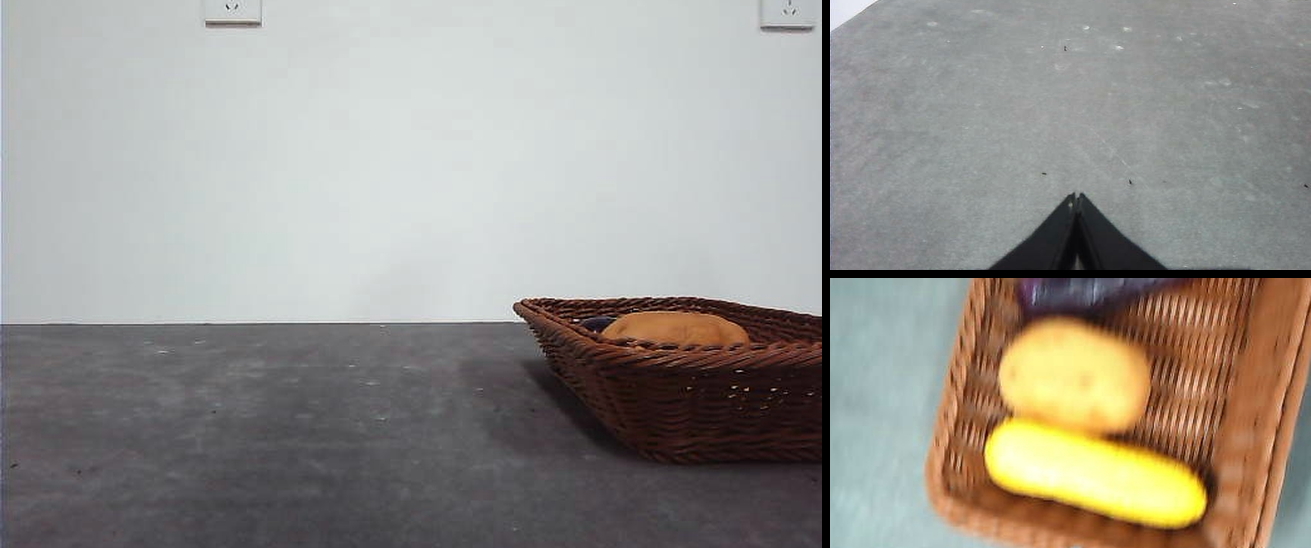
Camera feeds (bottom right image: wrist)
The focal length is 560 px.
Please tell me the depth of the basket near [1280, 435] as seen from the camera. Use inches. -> Maybe 11.4 in.
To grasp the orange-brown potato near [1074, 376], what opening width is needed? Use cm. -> 5.9 cm
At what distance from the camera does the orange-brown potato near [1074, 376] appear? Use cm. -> The depth is 31.0 cm.
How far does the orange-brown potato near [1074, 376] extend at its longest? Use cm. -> 8.7 cm end to end.
